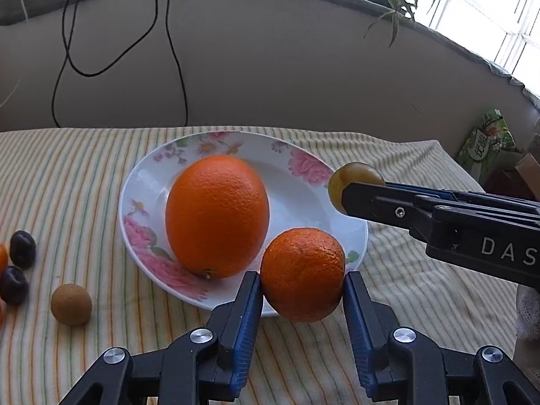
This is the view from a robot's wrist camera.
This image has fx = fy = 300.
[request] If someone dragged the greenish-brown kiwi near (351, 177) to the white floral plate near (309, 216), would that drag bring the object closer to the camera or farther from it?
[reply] farther
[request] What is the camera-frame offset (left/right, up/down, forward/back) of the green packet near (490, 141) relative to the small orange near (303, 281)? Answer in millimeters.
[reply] 515 right, 200 up, 582 forward
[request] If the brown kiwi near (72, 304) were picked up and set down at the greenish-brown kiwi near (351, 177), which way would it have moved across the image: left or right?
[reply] right
